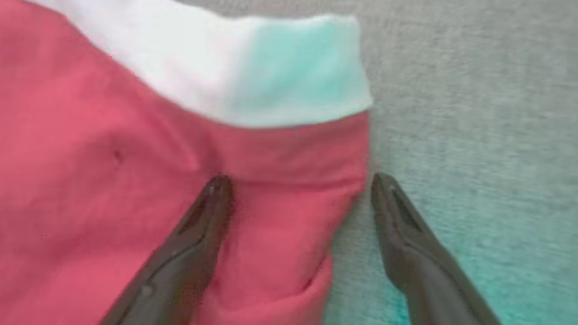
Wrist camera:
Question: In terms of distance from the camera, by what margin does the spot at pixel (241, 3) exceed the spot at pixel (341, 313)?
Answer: 0.044 m

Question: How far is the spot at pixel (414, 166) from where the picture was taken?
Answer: 0.097 m

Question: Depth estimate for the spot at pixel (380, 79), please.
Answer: 0.108 m

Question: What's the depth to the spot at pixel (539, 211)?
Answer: 0.086 m

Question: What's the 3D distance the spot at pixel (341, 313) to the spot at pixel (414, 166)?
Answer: 0.044 m

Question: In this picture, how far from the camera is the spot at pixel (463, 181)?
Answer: 0.093 m

